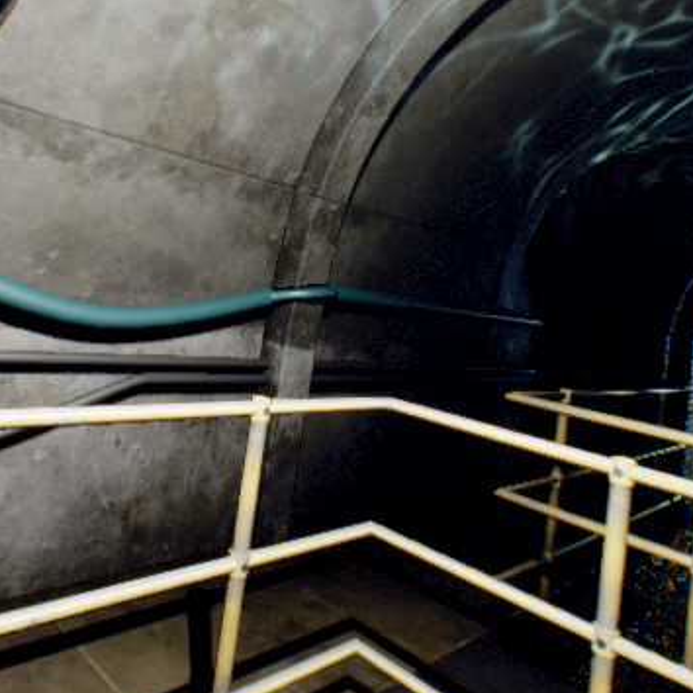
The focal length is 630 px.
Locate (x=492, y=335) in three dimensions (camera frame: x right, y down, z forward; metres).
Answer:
(1.32, -0.16, 6.09)

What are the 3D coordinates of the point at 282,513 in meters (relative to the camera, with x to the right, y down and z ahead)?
(-0.42, 0.99, 4.07)

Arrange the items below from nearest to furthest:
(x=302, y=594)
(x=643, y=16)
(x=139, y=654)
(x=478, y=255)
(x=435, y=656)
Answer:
(x=139, y=654) → (x=435, y=656) → (x=302, y=594) → (x=643, y=16) → (x=478, y=255)

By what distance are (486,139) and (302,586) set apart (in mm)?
3372

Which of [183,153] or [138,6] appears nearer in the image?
[138,6]

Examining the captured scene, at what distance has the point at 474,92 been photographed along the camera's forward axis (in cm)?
429

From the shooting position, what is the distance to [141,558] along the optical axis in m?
3.58

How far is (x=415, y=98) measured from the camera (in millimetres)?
4020

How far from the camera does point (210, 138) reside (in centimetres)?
321

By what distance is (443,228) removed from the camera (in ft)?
16.8

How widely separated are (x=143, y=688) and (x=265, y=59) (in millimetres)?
2924

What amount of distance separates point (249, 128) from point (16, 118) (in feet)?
4.18

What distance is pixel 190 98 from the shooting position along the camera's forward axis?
9.87ft

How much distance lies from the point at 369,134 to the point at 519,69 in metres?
1.40

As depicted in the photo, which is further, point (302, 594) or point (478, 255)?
point (478, 255)

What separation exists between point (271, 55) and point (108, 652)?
292 centimetres

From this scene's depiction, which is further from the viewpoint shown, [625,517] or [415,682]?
[415,682]

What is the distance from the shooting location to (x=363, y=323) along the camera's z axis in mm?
4687

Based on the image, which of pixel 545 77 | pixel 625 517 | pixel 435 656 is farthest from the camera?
pixel 545 77

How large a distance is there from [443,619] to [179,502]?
5.11 feet

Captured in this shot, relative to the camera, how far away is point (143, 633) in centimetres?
298

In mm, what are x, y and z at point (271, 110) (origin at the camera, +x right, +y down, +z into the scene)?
(-436, -1355, 3375)

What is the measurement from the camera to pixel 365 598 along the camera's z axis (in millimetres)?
3747
